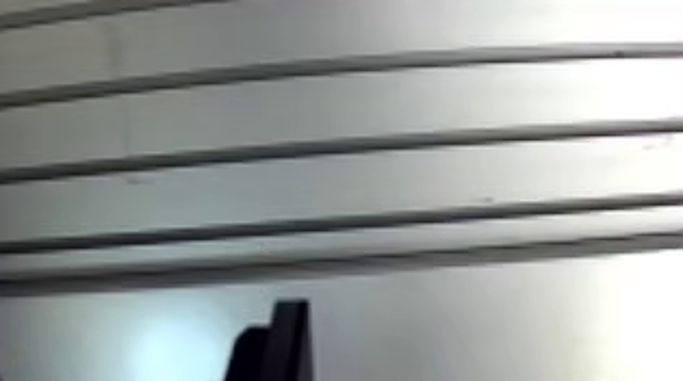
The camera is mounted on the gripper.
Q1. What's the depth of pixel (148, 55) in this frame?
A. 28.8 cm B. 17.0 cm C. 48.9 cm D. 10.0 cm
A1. C

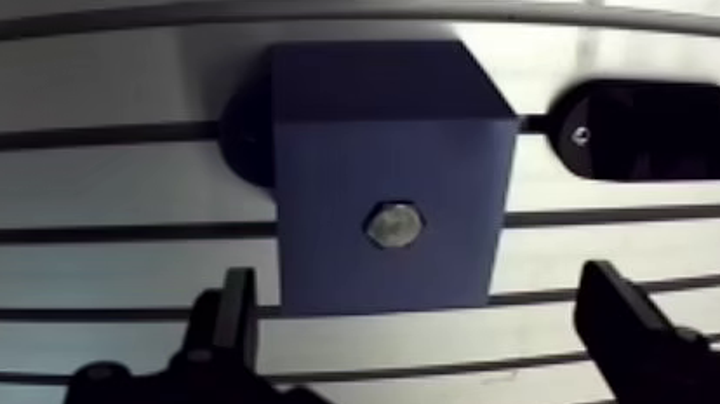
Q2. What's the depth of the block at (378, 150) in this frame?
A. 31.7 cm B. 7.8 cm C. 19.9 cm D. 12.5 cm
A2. C

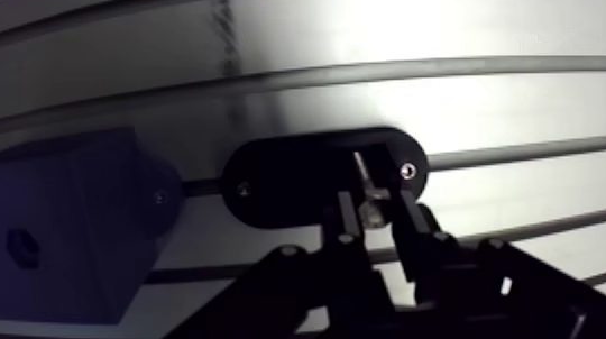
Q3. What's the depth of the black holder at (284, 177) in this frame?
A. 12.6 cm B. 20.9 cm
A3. B

